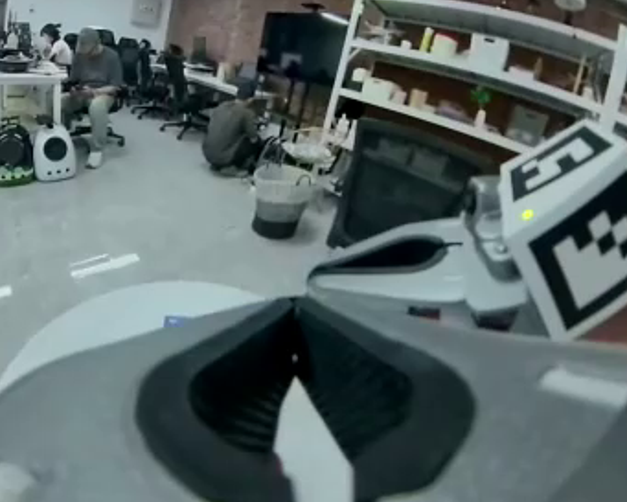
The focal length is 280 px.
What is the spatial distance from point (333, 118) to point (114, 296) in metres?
2.263

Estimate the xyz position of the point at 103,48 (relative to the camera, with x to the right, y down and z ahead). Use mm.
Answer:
(-1793, -1599, 1521)

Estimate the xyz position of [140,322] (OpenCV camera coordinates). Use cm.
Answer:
(-25.5, 12.3, 39.0)

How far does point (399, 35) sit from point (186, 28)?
380.8cm

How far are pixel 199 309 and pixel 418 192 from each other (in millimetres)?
851

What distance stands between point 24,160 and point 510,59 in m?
3.731

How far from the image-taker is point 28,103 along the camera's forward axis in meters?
1.841

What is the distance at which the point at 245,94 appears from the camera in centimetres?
211.0

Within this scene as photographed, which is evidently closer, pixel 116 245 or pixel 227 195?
pixel 116 245

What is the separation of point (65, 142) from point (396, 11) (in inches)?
111.66

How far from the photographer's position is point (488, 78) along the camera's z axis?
1568 mm

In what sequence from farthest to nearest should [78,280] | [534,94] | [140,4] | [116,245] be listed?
[140,4]
[534,94]
[116,245]
[78,280]

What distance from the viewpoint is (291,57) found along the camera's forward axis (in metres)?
2.294

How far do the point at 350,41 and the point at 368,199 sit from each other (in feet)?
5.101

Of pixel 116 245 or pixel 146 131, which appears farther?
pixel 146 131

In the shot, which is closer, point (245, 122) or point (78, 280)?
point (78, 280)

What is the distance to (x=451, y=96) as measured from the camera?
2011mm

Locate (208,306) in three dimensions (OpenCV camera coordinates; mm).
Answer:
(-171, 98, 459)

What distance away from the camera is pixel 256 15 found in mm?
2648

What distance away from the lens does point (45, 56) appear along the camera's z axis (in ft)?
5.207

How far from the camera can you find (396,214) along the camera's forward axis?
1083 mm

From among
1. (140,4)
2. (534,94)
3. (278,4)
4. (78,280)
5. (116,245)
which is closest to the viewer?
(78,280)

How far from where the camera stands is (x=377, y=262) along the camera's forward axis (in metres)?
0.190
